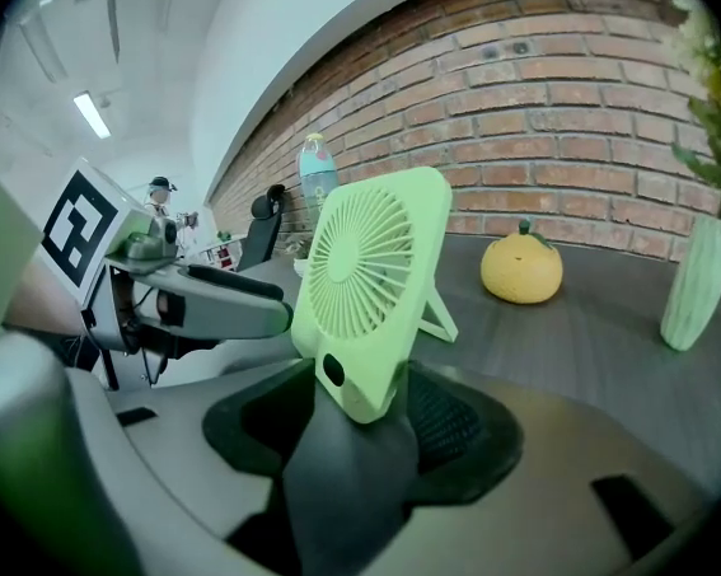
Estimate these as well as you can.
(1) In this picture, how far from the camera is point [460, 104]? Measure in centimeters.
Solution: 30.0
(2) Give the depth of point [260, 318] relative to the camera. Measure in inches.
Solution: 4.6
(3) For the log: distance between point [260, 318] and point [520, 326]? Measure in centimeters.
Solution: 23.0
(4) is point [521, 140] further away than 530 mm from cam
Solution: No
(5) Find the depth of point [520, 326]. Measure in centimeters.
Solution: 16.0
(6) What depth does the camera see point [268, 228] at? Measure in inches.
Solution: 31.9
